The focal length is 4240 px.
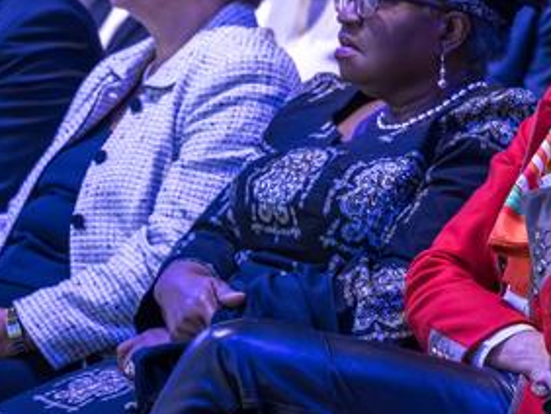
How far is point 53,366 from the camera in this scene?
299 inches

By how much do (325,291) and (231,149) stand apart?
0.92 meters

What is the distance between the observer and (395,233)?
6.91 meters

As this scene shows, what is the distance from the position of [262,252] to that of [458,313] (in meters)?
0.88

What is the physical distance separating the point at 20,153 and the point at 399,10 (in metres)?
1.53

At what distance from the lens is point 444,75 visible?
285 inches

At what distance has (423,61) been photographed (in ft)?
23.6

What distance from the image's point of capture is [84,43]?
875 centimetres

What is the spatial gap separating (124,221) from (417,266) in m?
1.28

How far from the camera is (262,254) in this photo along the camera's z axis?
7189 millimetres

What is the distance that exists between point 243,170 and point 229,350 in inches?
53.6

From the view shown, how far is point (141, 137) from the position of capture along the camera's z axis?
7.79 m

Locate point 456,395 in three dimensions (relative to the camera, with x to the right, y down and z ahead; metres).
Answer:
(0.26, 0.27, 6.16)

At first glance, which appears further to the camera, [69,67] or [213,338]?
[69,67]

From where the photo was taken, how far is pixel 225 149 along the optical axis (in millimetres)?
7707

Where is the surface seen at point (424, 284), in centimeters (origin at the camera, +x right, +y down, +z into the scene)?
(23, 12, 652)

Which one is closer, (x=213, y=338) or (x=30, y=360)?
(x=213, y=338)

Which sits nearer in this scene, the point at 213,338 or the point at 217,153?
the point at 213,338

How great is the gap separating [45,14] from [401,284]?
6.75 ft

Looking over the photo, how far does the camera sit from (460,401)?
6159 millimetres

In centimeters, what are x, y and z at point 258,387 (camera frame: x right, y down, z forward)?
(-2, 26, 608)
